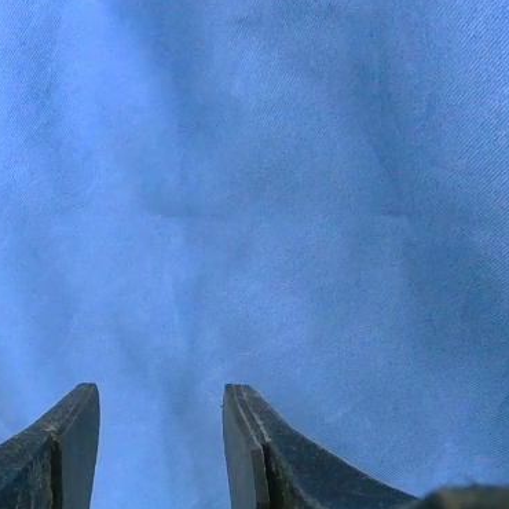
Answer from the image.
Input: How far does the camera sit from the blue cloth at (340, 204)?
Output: 7.0 inches or so.
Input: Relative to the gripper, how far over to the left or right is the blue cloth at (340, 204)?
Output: Maybe 2.3 inches to the right.
